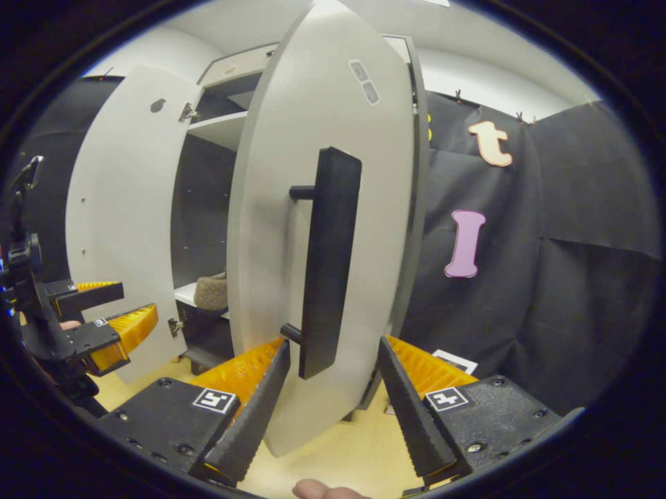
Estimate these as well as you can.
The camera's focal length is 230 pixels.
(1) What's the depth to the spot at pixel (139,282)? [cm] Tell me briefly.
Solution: 32.3 cm, roughly.
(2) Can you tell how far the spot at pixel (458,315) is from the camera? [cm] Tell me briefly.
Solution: Roughly 78.9 cm from the viewpoint.
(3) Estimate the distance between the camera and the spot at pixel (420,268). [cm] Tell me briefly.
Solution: Around 82.0 cm.
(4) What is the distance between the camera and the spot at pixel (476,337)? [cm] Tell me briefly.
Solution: 76.6 cm from the camera.
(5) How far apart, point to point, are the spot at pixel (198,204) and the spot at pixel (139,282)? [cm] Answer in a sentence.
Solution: It's about 28.0 cm.
